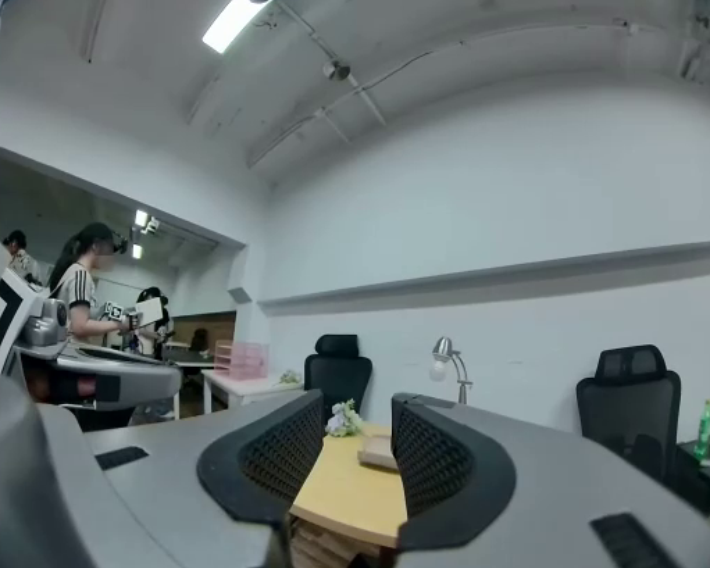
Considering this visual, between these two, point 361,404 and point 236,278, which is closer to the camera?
point 361,404

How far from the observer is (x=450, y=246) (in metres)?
1.092

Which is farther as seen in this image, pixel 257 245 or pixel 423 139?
pixel 257 245

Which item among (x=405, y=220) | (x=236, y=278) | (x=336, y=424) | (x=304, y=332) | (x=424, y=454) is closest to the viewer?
(x=424, y=454)

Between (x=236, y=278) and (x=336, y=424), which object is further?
(x=236, y=278)

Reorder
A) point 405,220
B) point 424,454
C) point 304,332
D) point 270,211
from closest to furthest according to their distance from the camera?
point 424,454, point 405,220, point 304,332, point 270,211

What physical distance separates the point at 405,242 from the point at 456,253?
1.082 feet

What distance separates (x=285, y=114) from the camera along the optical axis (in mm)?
1823

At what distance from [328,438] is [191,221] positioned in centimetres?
214.6

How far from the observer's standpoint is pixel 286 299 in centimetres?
186.6

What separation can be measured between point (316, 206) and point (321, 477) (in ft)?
6.438

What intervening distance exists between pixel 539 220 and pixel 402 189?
2.925 ft

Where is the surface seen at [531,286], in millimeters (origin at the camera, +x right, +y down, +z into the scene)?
(941, 10, 917)

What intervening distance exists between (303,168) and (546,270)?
2.519 meters

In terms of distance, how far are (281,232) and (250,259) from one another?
0.452 metres

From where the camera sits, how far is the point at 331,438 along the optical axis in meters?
0.654

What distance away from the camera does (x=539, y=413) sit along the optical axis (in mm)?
732

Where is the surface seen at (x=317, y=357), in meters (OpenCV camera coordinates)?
(-0.278, 0.542, 1.478)

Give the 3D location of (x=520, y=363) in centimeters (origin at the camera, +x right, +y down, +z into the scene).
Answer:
(84.9, 40.5, 86.4)

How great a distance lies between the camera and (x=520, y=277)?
37.87 inches

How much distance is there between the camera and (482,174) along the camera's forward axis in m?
1.074

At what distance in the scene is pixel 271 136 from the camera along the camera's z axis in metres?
2.047

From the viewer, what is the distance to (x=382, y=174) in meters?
1.539
